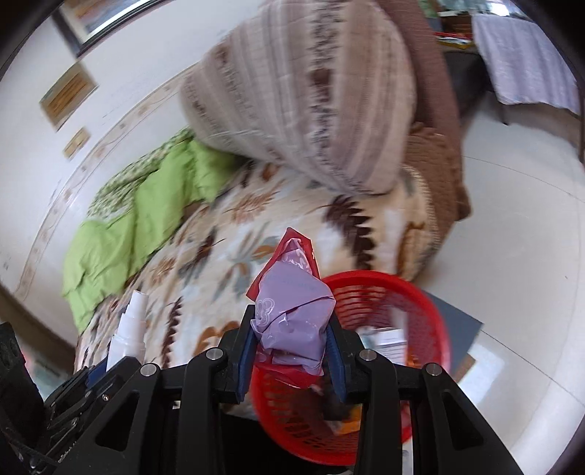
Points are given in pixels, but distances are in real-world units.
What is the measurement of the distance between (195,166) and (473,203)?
3.634 feet

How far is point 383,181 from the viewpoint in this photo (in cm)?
28.7

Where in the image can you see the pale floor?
(512, 238)

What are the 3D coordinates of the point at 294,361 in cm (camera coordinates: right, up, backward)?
(0.3, -5.3, -9.9)

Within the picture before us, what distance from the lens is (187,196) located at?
78.8 cm

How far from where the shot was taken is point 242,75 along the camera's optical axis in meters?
0.294

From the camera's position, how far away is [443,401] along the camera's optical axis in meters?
0.050

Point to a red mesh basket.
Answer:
[402,292]

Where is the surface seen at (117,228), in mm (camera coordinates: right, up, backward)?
(-692, 95, -710)

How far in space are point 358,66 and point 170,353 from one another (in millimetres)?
500

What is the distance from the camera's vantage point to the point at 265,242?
1.311 ft

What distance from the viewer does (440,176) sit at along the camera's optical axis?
1.112 ft

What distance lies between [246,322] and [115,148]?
4.045 ft

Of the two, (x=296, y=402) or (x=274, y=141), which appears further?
(x=274, y=141)

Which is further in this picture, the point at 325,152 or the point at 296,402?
the point at 325,152

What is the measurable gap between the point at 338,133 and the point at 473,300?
1.878 feet

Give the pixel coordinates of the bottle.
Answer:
(128, 329)

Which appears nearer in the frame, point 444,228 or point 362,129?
point 362,129

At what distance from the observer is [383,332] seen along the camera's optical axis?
22.9 centimetres

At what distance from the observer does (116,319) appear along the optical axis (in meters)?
0.576
